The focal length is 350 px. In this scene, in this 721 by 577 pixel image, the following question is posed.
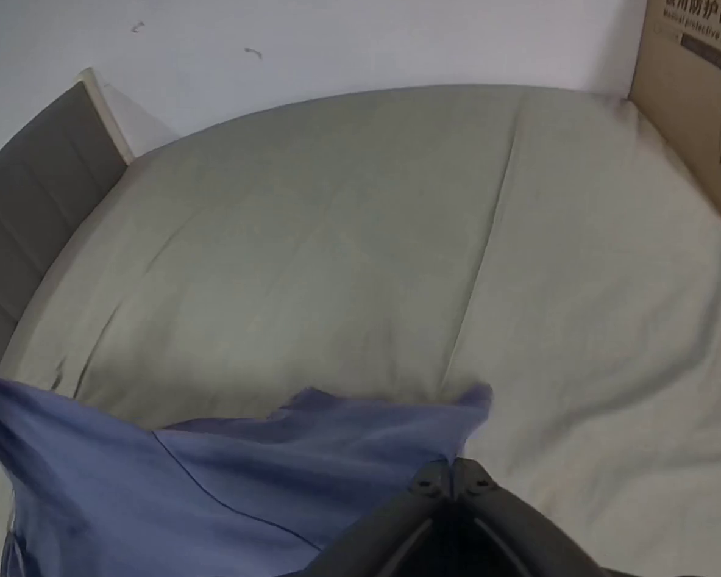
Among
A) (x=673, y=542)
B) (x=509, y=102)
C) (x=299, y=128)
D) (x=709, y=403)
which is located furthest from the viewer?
(x=299, y=128)

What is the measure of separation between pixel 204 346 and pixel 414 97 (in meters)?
0.62

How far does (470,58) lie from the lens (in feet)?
2.19

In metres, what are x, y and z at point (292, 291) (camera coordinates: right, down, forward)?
(-0.074, 0.002, 0.377)

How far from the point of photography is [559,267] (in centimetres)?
31.0

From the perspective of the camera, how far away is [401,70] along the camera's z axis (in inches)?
28.65

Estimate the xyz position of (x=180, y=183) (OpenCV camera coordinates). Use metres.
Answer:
(-0.393, -0.223, 0.676)

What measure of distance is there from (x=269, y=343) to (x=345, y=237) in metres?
0.15

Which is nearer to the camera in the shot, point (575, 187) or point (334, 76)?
point (575, 187)

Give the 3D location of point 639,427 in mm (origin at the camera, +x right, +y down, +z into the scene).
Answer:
(213, 108, 193)

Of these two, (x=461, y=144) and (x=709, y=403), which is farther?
(x=461, y=144)

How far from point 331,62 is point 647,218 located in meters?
0.76

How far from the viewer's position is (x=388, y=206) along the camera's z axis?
1.414 ft

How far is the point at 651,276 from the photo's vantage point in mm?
273

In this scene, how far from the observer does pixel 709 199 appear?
1.072 feet

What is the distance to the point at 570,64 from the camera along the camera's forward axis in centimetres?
59.8

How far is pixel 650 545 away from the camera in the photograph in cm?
13.6

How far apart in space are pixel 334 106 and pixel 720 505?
907 mm

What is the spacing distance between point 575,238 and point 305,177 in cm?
39.9

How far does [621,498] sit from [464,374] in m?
0.16

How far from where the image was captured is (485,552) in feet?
0.19

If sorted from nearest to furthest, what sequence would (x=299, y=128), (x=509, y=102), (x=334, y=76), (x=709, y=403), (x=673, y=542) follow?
(x=673, y=542)
(x=709, y=403)
(x=509, y=102)
(x=299, y=128)
(x=334, y=76)

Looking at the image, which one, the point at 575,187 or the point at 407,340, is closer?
the point at 407,340
